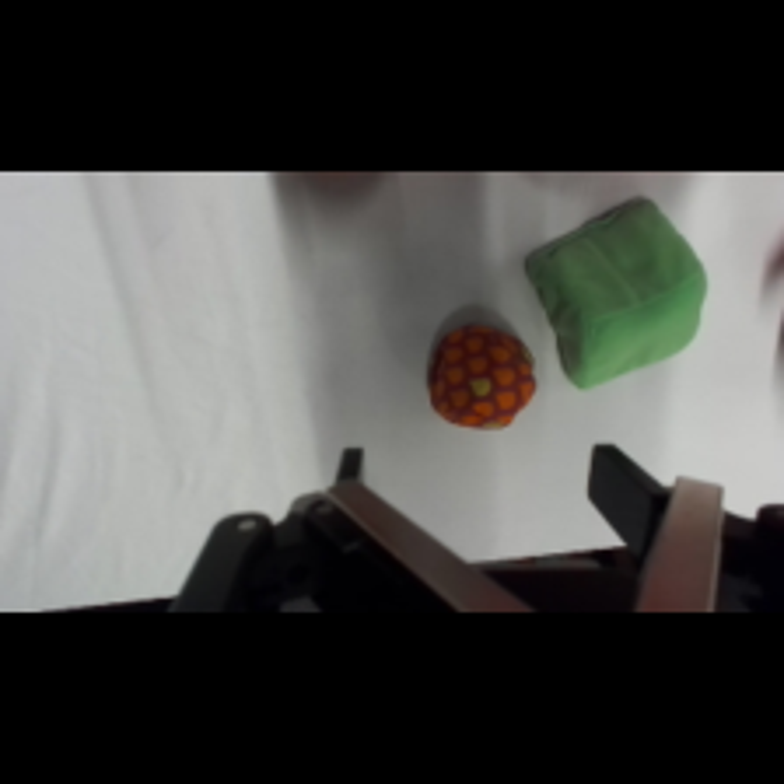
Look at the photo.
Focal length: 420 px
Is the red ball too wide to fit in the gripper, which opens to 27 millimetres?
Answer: yes
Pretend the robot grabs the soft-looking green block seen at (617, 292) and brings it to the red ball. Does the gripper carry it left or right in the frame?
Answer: left
